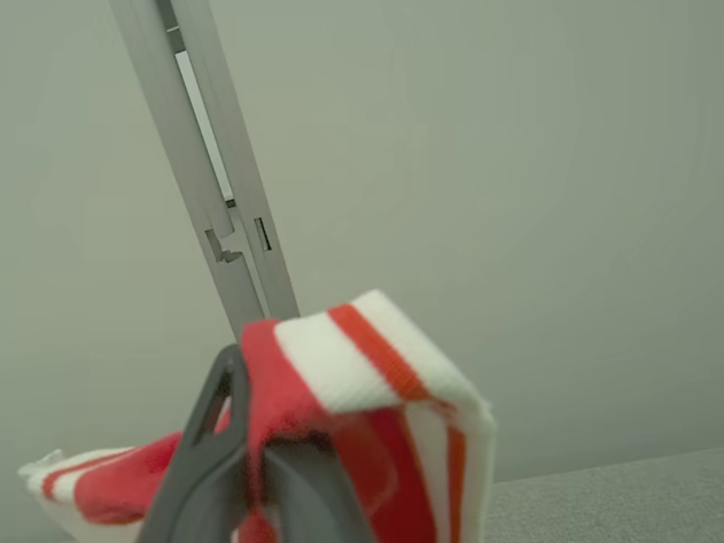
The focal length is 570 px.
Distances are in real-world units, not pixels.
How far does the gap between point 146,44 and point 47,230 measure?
0.215 meters

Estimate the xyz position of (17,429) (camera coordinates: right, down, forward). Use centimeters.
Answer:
(-43.3, 20.1, 63.8)

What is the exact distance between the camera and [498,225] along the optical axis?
56.2cm

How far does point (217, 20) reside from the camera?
0.490 m

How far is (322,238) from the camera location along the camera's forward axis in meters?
0.564

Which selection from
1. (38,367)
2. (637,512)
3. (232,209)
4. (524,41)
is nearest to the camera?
(637,512)

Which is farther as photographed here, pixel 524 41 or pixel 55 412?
pixel 55 412

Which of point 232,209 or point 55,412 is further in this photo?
point 55,412

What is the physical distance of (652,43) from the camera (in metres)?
0.511

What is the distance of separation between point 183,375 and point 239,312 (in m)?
0.107

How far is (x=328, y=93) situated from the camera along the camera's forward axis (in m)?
0.515

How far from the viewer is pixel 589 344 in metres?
0.610

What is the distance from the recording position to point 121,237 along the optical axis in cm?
55.3

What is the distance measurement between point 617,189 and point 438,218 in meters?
0.150

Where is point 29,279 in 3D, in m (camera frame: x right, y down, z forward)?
(-0.362, 0.006, 0.565)

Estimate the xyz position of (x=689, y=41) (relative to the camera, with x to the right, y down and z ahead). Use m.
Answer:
(0.250, -0.178, 0.512)

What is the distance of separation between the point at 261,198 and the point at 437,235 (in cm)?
17.1

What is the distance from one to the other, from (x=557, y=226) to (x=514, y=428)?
22.4cm

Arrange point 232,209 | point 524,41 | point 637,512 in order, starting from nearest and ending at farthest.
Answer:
1. point 637,512
2. point 524,41
3. point 232,209

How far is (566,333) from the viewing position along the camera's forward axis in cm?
60.4

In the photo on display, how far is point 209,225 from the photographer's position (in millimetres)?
556

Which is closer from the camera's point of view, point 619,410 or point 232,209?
point 232,209

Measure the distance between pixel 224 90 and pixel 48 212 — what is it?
8.79 inches
